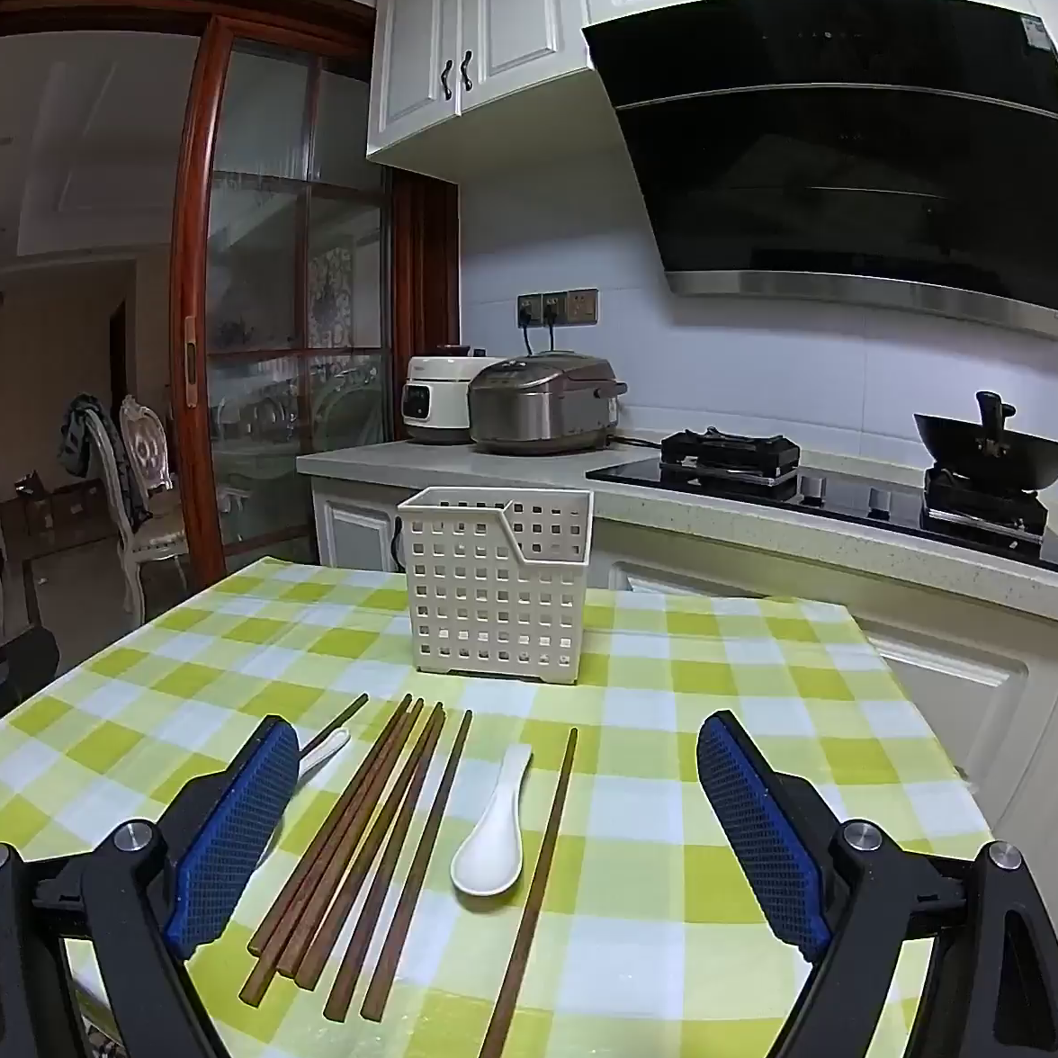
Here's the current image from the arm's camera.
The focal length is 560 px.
Question: Is the white plastic basket at x=497, y=563 under 6 cm wide? Answer yes or no.
Answer: No.

Question: The white spoon at x=487, y=864 stays where it is. Does the range hood at x=762, y=177 need to be moved left or right to reach it?
Answer: Left.

Question: Taking the range hood at x=762, y=177 as reference, does the white plastic basket at x=497, y=563 lie to the right or left of it in the picture?
Answer: Left.

Question: The white plastic basket at x=497, y=563 stays put; to reach it, must the range hood at x=762, y=177 move farther from the camera or closer to it?
Answer: Closer.

Question: What depth direction, closer to the camera or farther from it, takes the range hood at x=762, y=177 to the white spoon at x=487, y=864?
Answer: Closer.

Question: Toward the white plastic basket at x=497, y=563 in the image: is the range hood at x=762, y=177 moved up or down?
Answer: Down.

